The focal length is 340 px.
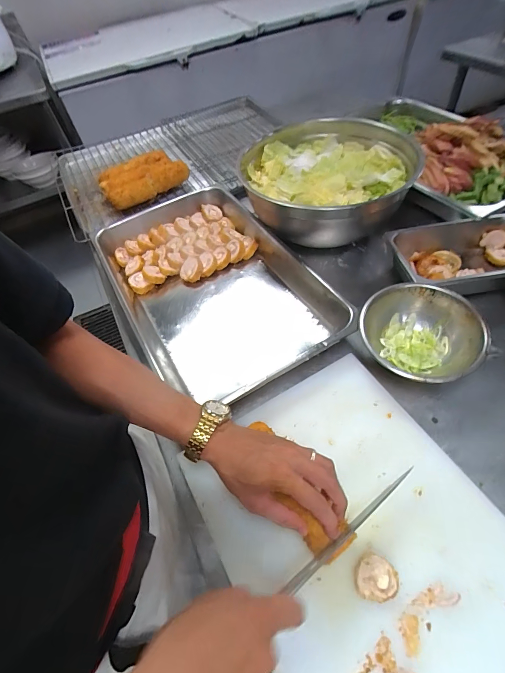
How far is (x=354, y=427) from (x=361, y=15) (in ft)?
7.68

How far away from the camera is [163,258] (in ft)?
2.41

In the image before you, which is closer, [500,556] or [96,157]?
[500,556]

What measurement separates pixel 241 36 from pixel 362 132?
5.011 ft

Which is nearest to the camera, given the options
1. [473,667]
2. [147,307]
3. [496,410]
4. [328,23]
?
[473,667]

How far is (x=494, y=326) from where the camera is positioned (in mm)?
573

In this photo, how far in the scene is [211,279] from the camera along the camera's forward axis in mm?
704

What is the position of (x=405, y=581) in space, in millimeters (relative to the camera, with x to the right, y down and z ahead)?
(167, 269, 370)

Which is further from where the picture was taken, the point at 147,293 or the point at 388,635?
the point at 147,293

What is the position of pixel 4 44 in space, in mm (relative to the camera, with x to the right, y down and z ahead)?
(-1320, -1550, 1795)

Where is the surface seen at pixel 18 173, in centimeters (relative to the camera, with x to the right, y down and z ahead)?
(-130.9, -91.2, 189.1)

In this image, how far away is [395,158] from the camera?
2.390ft

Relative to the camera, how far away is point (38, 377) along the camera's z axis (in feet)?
0.80

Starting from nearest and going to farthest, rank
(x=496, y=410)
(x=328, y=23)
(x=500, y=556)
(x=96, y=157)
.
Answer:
(x=500, y=556) → (x=496, y=410) → (x=96, y=157) → (x=328, y=23)

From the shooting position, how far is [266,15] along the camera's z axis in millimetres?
1945

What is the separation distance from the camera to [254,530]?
410 mm

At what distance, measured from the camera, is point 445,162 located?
30.38 inches

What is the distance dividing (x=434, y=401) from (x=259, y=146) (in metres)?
0.66

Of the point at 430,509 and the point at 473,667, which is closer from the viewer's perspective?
the point at 473,667

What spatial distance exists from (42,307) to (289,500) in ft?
1.08

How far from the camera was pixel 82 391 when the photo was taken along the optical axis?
35.7 cm

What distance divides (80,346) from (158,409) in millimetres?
109

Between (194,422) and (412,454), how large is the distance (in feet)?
0.96
